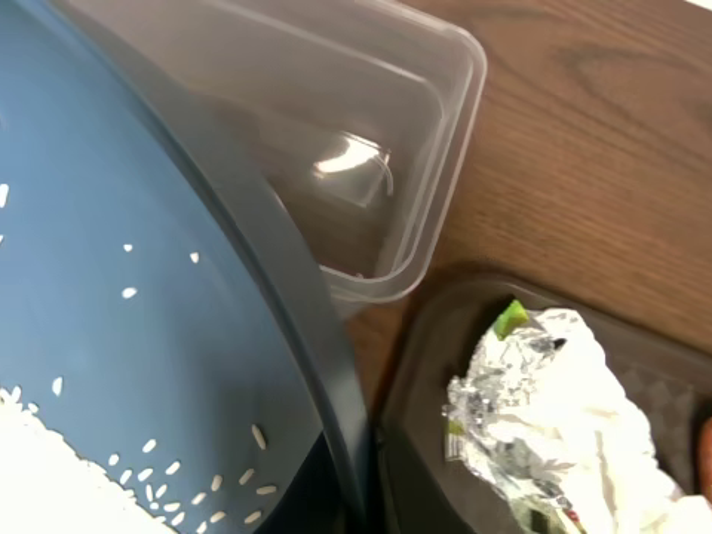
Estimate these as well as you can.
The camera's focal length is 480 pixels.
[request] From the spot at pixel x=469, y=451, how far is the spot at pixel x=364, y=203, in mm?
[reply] 149
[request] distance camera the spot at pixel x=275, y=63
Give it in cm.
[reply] 27.2
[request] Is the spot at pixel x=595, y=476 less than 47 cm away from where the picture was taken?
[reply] yes
